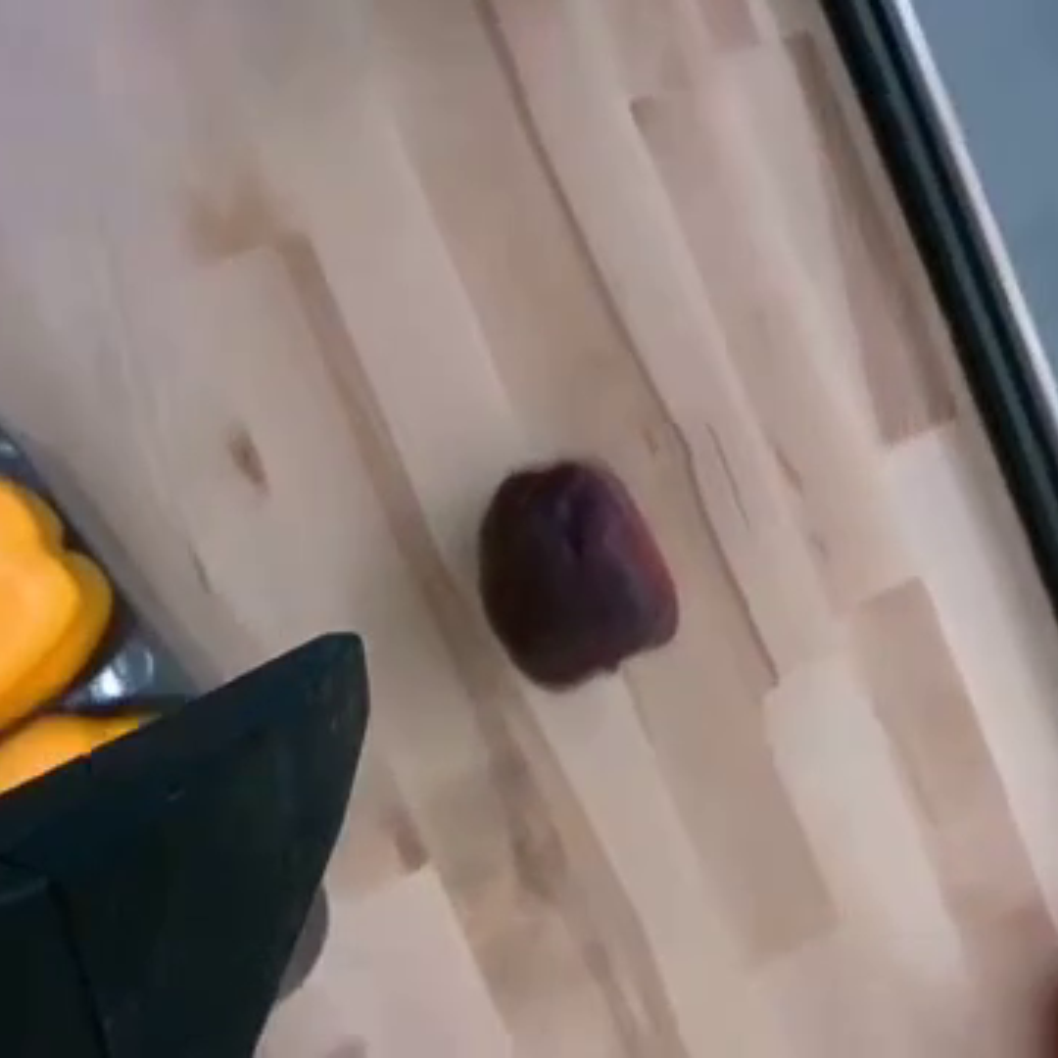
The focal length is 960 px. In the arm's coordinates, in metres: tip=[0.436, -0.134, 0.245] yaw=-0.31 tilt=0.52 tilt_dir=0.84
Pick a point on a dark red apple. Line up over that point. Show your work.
Dark red apple: at (574, 571)
Going straight down, the gripper lands at: (537, 655)
Error right in the picture ~ 0.009 m
Error up in the picture ~ 0.026 m
Picture right, in the arm's axes = (cos(yaw), sin(yaw)) = (cos(-0.31), sin(-0.31)) = (0.952, -0.305)
Picture up, in the arm's axes = (-sin(yaw), cos(yaw)) = (0.305, 0.952)
Move = error right * picture right + error up * picture up = 0.009 * (0.952, -0.305) + 0.026 * (0.305, 0.952) = (0.016, 0.022) m
New position = tip + move = (0.436, -0.134) + (0.016, 0.022) = (0.452, -0.112) m
Distance to move = sqrt(0.016**2 + 0.022**2) = 0.027 m
Lined up to begin with (within 0.02 m)? 0.027 >= 0.02, so no
